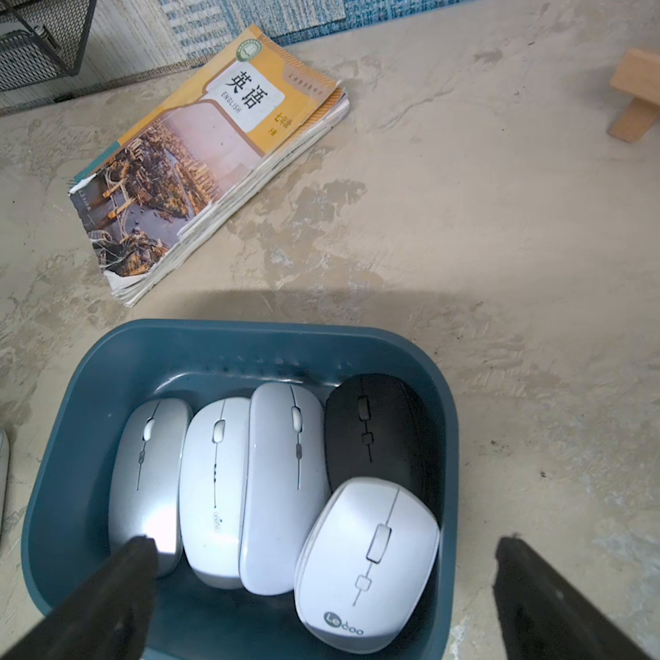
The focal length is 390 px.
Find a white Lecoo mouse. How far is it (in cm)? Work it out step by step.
Position in the image: (367, 563)
Edge pixels: (326, 643), (404, 486)
Size in pixels = sqrt((404 - 326)^2 + (643 - 486)^2) = 175 px
True size: about 8.7 cm
Depth = focal length * true size / size in pixels = 390 * 8.7 / 175 = 19.4 cm
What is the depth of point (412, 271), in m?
0.29
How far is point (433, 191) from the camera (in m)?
0.31
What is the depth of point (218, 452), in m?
0.25
